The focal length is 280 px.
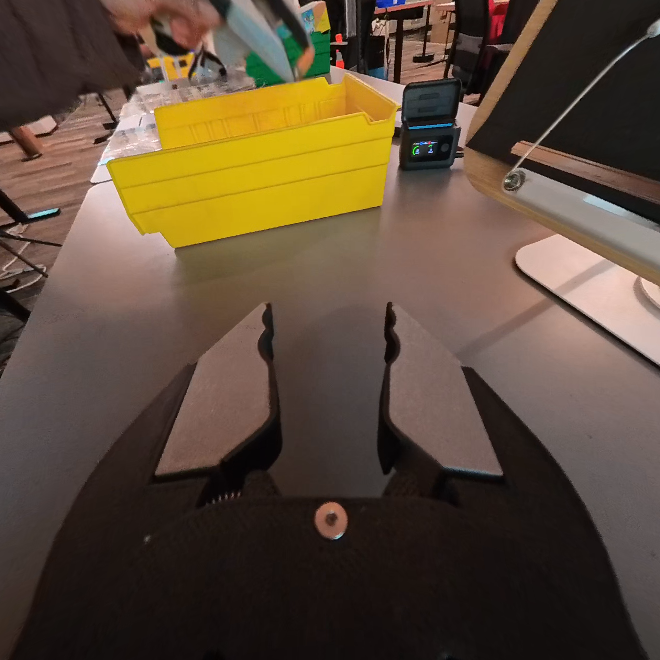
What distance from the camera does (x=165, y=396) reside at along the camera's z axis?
0.079 m

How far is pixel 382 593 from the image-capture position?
42 millimetres

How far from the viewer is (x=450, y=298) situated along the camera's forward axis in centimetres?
23.9

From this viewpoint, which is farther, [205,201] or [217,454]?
[205,201]

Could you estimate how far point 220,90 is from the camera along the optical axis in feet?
3.210

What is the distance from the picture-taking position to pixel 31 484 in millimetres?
174

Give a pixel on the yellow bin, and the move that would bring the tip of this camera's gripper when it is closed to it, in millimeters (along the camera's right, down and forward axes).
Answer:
(250, 178), offset (-82, -143, 135)

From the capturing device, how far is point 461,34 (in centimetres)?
197.0

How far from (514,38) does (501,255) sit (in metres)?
2.023

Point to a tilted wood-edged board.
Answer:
[557, 118]

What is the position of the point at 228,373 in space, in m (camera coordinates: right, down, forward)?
(-0.032, 0.014, 0.088)

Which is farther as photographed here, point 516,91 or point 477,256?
point 477,256

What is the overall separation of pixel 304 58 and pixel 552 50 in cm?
20.6

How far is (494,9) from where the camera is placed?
183.4 centimetres

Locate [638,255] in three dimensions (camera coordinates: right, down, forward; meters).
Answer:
(0.142, -0.034, 0.128)

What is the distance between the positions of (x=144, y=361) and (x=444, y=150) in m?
0.440

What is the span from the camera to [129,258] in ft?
1.093

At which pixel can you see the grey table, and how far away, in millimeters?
[446,285], 250 millimeters

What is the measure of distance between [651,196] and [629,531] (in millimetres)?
160

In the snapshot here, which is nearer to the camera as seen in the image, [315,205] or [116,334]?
[116,334]
